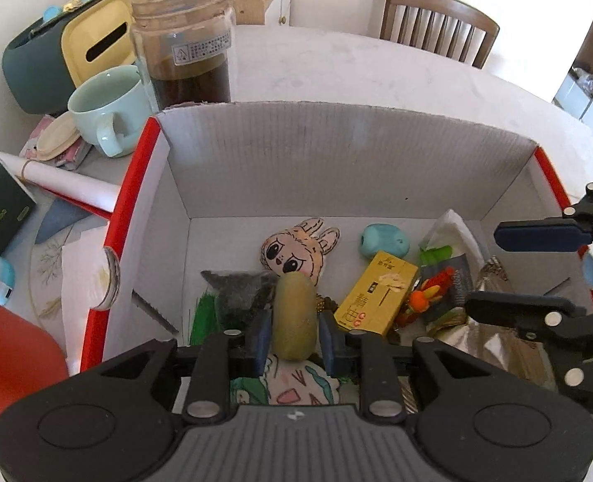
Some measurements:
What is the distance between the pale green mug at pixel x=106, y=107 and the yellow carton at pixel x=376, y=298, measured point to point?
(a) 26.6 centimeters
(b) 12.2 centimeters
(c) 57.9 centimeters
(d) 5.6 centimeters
a
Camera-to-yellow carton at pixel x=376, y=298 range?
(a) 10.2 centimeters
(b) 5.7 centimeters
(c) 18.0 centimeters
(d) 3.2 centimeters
c
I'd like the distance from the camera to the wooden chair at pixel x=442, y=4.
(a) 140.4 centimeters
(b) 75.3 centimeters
b
